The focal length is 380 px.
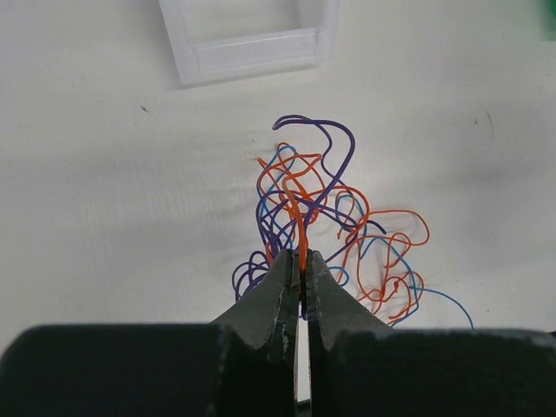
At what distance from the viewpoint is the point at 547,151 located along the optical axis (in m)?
0.363

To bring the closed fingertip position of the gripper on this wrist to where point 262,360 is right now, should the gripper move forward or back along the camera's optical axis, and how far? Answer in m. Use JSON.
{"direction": "back", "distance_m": 0.103}

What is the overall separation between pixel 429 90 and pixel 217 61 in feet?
0.636

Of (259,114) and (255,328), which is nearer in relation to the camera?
(255,328)

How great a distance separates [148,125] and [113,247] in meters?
0.099

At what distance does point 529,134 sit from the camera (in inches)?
14.11

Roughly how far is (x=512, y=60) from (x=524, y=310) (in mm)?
254

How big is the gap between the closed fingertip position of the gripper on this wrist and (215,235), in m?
0.179

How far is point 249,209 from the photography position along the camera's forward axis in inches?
12.59

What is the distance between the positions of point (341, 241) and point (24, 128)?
0.859ft

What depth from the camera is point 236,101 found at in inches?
12.31

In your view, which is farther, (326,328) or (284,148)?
(284,148)

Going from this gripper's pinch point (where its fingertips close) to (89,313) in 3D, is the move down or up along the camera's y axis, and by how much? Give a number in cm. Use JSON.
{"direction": "down", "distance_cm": 6.2}

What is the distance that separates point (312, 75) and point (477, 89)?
0.537ft

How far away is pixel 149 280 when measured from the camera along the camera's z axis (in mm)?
311

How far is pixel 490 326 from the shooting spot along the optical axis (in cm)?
36.4

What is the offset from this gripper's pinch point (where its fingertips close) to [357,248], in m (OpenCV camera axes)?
(0.061, 0.016, 0.188)

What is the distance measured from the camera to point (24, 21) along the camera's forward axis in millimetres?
287

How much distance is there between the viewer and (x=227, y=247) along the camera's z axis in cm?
31.9

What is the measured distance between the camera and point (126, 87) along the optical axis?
11.80 inches

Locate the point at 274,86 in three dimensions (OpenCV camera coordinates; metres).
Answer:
(-0.002, -0.102, 0.317)

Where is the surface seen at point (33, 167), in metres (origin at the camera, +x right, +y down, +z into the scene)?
(-0.181, -0.031, 0.293)

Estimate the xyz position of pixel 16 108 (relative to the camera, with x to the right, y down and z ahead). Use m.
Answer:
(-0.190, -0.073, 0.289)

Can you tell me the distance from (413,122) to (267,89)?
13.7cm

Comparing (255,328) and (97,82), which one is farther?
(97,82)
